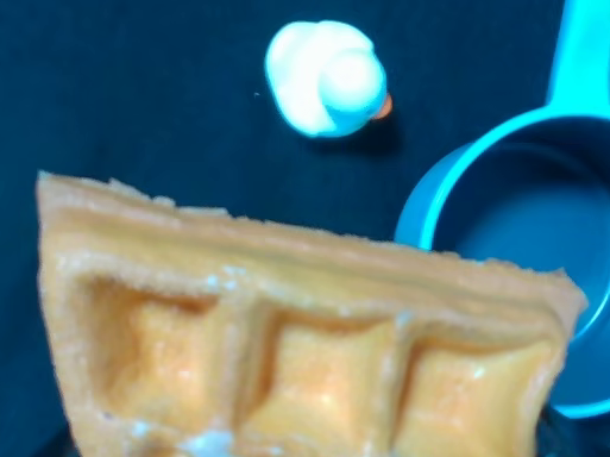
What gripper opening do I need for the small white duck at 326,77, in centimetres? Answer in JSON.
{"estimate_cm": 4.4}
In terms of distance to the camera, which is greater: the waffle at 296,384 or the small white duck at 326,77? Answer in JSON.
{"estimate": "small white duck"}
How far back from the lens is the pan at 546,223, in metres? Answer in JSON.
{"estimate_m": 0.322}
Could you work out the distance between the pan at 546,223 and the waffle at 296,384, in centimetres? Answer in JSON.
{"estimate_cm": 25.2}
